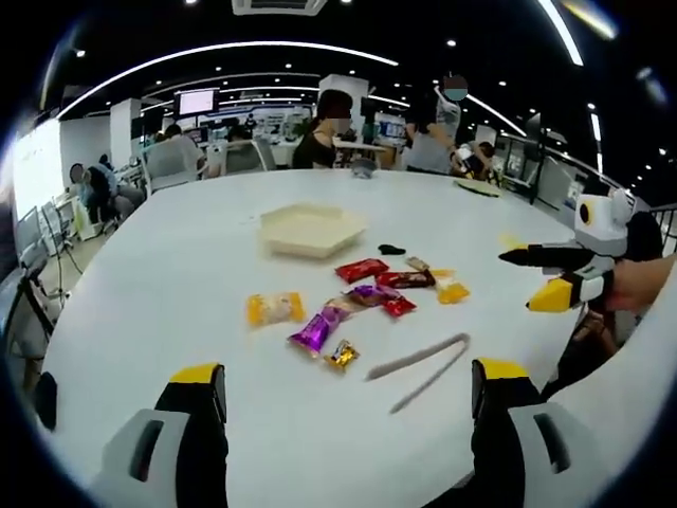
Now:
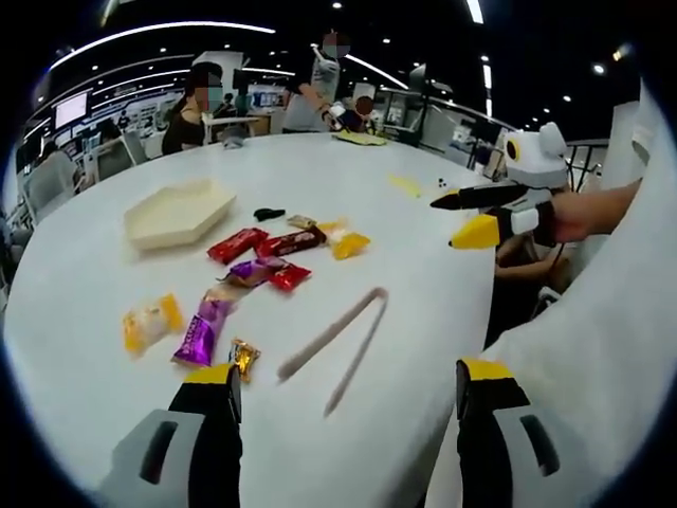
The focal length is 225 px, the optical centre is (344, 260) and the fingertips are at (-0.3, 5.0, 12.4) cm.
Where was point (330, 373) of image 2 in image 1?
[405, 385]
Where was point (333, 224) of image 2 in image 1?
[443, 273]
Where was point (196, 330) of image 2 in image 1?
[316, 324]
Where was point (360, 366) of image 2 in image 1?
[429, 387]
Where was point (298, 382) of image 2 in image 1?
[380, 384]
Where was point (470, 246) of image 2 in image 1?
[543, 309]
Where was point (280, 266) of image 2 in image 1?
[394, 296]
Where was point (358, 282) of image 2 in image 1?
[450, 324]
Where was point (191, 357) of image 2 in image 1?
[306, 341]
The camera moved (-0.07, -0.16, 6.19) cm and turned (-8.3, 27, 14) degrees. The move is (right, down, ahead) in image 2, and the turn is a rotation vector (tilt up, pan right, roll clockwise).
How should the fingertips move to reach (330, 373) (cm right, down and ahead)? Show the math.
Match in image 1: (405, 385)
Lens distortion: too large to triangulate
Estimated depth ≈ 16.8 cm
Right of the camera ≈ -1.2 cm
Down from the camera ≈ 9.3 cm
From the fingertips = (right, down, depth) - fingertips = (-1.2, 9.3, 16.8) - (-0.3, 5.0, 12.4) = (-0.9, 4.3, 4.4) cm
Between the fingers? no
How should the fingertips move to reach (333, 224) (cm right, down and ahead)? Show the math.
Match in image 1: (443, 273)
Lens distortion: small
With the camera's turn undone = (443, 273) rotated by (8.3, -27, -14) degrees = (329, 230)
Parallax in y = 230 - 224 = 6 px, too small to triangulate
Estimated depth ≈ 33.1 cm
Right of the camera = (x - centre x) · depth / focal length = (333 - 344) · 33.1 / 225 = -1.6 cm
Down from the camera = (y - centre y) · depth / focal length = (224 - 260) · 33.1 / 225 = -5.3 cm
From the fingertips = (right, down, depth) - fingertips = (-1.6, -5.3, 33.1) - (-0.3, 5.0, 12.4) = (-1.3, -10.3, 20.7) cm
Between the fingers? no
